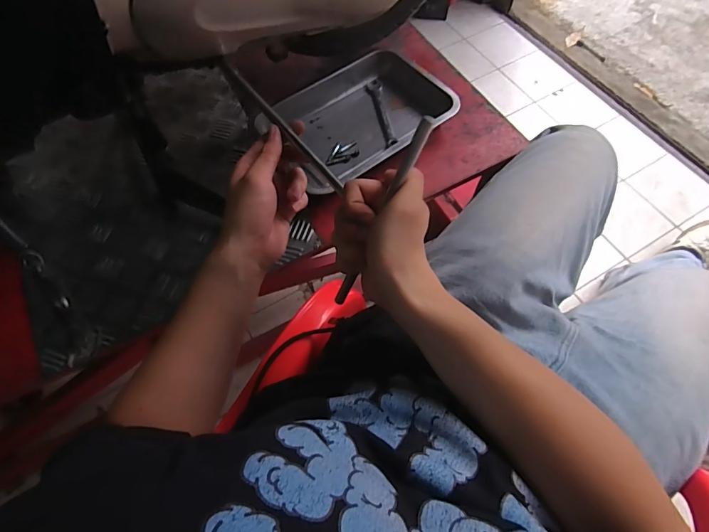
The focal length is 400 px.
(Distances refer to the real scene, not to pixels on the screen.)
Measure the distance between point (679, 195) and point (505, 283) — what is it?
3.794 feet

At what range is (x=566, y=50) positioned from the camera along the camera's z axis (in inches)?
65.89

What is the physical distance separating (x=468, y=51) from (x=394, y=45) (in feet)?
3.132

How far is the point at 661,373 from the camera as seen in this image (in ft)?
1.517

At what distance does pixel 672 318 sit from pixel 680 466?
18.1 cm

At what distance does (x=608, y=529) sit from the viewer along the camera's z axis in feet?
0.955

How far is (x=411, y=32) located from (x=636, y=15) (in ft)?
5.293

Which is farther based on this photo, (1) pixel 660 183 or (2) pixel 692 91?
(2) pixel 692 91

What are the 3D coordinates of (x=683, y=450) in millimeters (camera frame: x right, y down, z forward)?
(360, 202, 442)

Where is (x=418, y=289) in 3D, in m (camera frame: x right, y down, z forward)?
(0.049, 0.018, 0.312)

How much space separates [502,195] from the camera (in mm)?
539

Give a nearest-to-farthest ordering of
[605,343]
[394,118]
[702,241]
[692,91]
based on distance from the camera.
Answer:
[605,343] → [394,118] → [702,241] → [692,91]

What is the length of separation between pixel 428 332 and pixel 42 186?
2.256ft

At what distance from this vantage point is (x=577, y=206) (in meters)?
0.540

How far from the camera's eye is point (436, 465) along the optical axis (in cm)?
30.2

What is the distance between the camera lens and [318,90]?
74.6 cm

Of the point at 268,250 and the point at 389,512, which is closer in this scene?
the point at 389,512

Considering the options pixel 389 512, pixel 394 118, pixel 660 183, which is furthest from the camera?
pixel 660 183

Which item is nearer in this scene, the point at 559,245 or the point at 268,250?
the point at 268,250

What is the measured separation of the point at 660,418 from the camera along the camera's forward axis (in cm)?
43.6

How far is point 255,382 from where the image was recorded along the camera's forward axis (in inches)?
17.54

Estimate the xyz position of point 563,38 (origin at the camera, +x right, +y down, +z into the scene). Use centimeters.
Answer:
(87.9, -96.0, 170.1)

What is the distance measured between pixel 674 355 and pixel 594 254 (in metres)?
0.822
